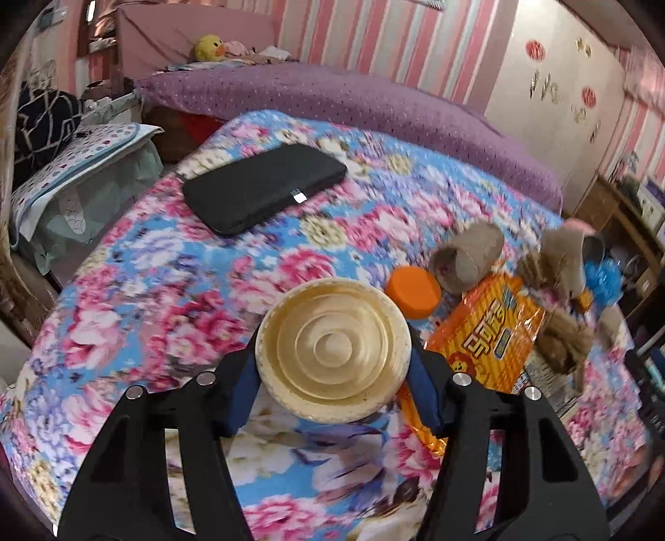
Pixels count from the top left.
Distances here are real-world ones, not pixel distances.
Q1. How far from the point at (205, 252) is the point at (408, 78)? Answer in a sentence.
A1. The straight-line distance between the point at (408, 78) and the point at (205, 252) is 2.84 metres.

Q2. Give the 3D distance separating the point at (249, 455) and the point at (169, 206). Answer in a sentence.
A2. The point at (169, 206) lies at a distance from the point at (249, 455) of about 0.19 metres.

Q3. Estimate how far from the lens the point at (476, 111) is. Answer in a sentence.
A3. The scene depth at the point at (476, 111) is 1.79 metres.

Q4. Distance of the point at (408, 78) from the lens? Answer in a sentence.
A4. The depth of the point at (408, 78) is 2.04 metres.

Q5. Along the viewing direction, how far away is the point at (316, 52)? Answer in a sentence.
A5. The point at (316, 52) sits 1.99 metres from the camera.

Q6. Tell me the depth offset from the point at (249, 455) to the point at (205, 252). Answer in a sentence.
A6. Behind the point at (249, 455), at a greater camera distance, sits the point at (205, 252), by 0.07 metres.

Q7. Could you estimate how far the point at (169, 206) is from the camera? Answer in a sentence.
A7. Measured from the camera, the point at (169, 206) is 0.18 metres away.

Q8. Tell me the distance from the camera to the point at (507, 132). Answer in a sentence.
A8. The photo places the point at (507, 132) at a depth of 1.66 metres.

